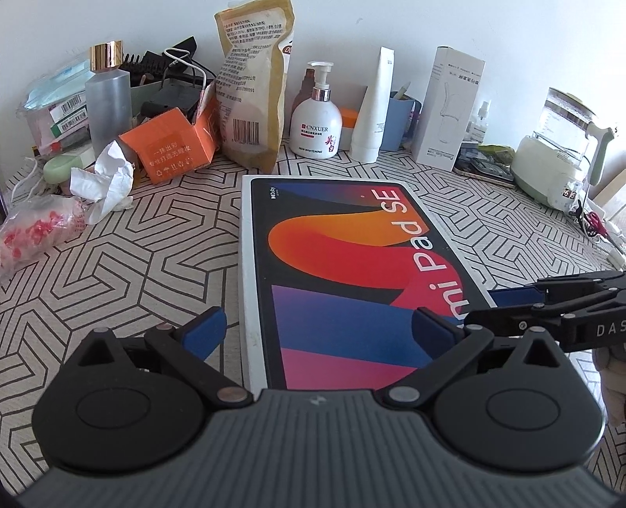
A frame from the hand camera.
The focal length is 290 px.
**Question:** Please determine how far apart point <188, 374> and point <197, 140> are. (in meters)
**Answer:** Around 0.292 meters

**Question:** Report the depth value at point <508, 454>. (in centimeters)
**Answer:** Around 3.4 centimeters

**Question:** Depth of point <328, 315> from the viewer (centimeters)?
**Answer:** Around 16.4 centimeters

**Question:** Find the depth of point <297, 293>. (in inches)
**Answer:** Around 6.8 inches

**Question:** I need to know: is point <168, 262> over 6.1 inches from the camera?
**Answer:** Yes

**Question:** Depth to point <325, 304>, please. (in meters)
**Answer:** Around 0.170 meters

